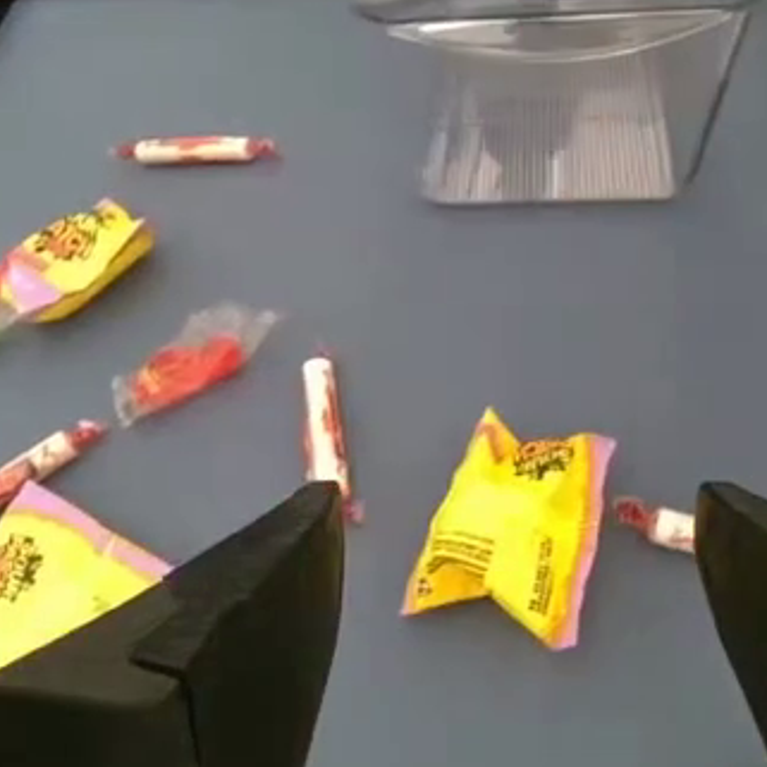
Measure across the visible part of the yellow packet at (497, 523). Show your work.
True span ≈ 5.2 cm
Endpoints: (438, 509), (596, 547)
Span in the image = sqrt((596 - 438)^2 + (547 - 509)^2) = 163 px
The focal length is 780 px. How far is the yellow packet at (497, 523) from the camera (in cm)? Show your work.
Depth = focal length * true span / span in the image = 780 * 5.2 / 163 = 24.9 cm
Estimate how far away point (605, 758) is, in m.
0.22
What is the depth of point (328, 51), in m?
0.48
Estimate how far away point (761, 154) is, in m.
0.39
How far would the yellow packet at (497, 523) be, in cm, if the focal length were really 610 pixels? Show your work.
Depth = focal length * true span / span in the image = 610 * 5.2 / 163 = 19.5 cm
